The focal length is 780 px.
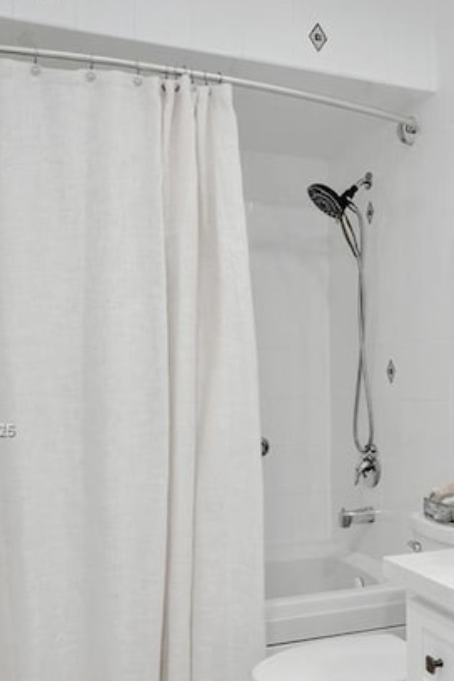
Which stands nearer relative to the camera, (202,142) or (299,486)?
(202,142)

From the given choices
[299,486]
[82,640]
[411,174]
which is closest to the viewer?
[82,640]

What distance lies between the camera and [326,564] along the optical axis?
330 centimetres

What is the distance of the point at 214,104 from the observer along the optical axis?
240 centimetres

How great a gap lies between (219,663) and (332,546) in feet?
4.32

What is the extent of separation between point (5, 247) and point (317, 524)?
6.36 feet

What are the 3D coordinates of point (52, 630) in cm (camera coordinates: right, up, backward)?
(-47, -79, -212)

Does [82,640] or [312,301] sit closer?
[82,640]

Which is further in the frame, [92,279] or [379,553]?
[379,553]

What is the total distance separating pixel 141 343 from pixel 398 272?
108 cm

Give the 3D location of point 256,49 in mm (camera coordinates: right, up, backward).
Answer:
(101, 849, -2445)

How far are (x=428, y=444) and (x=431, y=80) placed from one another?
1.19 m

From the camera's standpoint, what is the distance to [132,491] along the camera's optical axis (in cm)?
218

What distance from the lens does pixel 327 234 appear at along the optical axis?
3.58 m

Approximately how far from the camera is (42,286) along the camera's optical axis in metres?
2.21

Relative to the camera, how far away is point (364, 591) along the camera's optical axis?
7.68 feet

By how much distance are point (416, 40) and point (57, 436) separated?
5.54 ft

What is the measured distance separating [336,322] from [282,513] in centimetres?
88

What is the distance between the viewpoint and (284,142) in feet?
11.0

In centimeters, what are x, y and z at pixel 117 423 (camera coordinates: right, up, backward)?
(-29, -23, -219)

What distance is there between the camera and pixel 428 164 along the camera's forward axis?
2.65 m

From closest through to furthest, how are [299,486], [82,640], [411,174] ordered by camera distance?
[82,640], [411,174], [299,486]

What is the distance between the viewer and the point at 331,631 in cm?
230
